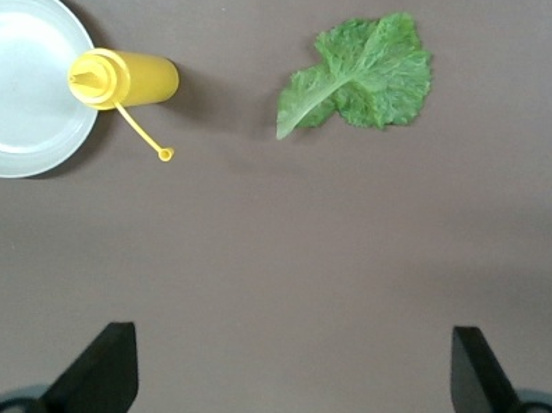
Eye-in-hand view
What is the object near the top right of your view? It is a green lettuce leaf.
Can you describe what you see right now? I see a yellow squeeze bottle lying with its base away from a pale round plate, a green leaf to the right, and two dark gripper fingers at the bottom, all over a plain grayish-brown surface.
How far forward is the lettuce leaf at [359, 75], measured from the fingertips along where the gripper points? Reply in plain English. For the fingertips to be even with the lettuce leaf at [359, 75], the arm must advance 37.8 cm.
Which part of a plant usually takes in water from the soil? The roots.
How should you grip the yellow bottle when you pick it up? Gently around its body, without squeezing hard.
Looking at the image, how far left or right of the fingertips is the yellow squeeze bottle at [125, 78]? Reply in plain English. To be in line with the yellow squeeze bottle at [125, 78], the fingertips should slide 14.9 cm left.
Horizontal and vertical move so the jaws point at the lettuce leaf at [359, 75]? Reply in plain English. Lining the jaws up with the lettuce leaf at [359, 75] requires a translation of 3.9 cm right and 8.2 cm up.
